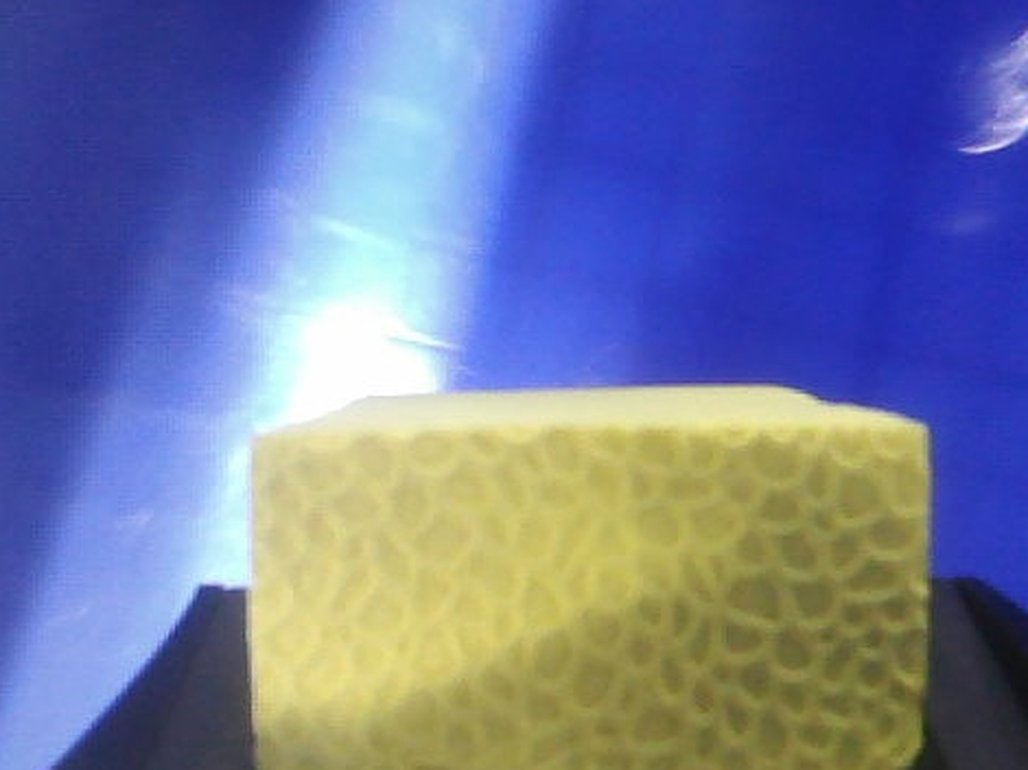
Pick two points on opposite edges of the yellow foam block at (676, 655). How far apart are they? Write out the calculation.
Actual size: about 5.4 cm
Edge pixels: (252, 655), (924, 655)
Apparent size = 924 - 252 = 672 px
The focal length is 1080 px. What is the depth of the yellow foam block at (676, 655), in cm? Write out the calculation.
Distance from the camera = focal length * actual size / apparent size = 1080 * 5.4 / 672 = 8.7 cm
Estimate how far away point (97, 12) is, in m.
0.268
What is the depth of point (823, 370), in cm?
25.8
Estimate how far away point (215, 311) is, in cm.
26.7
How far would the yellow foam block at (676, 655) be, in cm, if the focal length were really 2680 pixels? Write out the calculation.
Distance from the camera = focal length * actual size / apparent size = 2680 * 5.4 / 672 = 21.5 cm
